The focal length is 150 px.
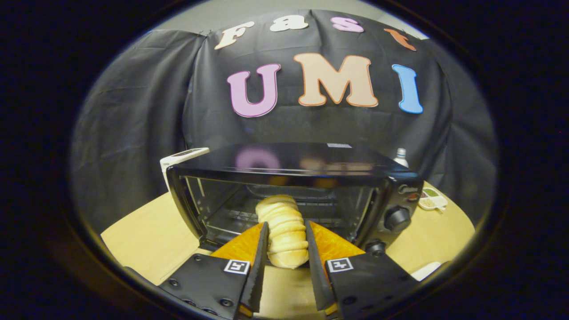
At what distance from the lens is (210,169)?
5.87 inches

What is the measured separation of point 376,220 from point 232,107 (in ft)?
2.465

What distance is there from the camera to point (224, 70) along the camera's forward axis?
1.883 feet

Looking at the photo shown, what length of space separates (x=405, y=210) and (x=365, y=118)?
0.531 metres

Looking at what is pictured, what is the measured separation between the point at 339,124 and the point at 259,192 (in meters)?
0.441

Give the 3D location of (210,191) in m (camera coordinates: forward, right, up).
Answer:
(0.237, -0.141, -0.054)

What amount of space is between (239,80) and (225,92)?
105mm

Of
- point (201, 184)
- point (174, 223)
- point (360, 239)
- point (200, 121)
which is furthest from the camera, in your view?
point (200, 121)

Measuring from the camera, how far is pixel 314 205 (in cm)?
34.5

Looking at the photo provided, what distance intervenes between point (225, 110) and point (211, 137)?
19.1 centimetres

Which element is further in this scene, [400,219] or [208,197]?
[208,197]

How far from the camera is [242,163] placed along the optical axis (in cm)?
16.9

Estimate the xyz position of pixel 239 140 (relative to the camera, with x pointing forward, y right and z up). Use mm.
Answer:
(690, -240, 144)

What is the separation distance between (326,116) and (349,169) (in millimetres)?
492

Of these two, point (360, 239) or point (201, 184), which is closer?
point (360, 239)

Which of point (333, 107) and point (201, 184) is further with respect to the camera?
point (333, 107)

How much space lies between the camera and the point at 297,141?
0.624m

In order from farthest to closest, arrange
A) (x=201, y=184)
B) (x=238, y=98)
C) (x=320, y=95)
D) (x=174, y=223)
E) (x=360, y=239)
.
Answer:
(x=238, y=98)
(x=320, y=95)
(x=174, y=223)
(x=201, y=184)
(x=360, y=239)

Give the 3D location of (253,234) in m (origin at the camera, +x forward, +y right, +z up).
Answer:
(0.110, -0.030, -0.067)

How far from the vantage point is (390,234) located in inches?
5.37

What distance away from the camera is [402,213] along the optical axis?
0.385 ft

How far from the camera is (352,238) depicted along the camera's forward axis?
168mm

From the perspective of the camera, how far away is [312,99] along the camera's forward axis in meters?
0.538
